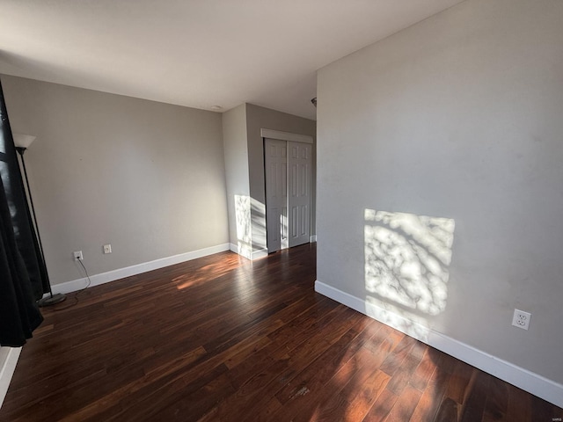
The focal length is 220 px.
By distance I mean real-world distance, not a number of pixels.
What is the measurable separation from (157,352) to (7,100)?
9.24 ft

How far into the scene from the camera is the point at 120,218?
289cm

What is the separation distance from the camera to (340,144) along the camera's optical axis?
2082 millimetres

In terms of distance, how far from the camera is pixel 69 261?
258cm

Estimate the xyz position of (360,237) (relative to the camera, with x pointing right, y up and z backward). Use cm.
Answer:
(73, -25, -204)

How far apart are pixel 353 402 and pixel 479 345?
38.3 inches

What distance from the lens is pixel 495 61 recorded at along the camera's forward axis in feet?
4.22

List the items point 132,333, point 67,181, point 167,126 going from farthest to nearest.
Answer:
point 167,126, point 67,181, point 132,333

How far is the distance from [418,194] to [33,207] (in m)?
3.71

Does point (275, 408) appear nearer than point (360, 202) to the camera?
Yes

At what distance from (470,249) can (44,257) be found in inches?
157

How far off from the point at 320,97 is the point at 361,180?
95 cm

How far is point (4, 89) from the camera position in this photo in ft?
7.01

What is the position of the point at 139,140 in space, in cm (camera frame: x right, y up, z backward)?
(-190, 95, -293)

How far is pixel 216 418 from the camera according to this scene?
48.3 inches

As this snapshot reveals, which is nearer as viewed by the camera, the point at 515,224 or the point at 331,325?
the point at 515,224

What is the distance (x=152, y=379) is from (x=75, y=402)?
0.41 meters

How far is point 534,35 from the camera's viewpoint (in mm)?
1171

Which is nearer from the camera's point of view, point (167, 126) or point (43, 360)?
point (43, 360)

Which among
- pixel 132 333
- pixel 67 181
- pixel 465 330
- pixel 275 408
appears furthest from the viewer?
pixel 67 181

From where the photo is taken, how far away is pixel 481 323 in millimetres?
1475

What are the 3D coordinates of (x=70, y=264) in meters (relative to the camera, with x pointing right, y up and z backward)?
(-2.50, -0.63, -2.60)

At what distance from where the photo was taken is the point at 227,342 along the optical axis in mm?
1786
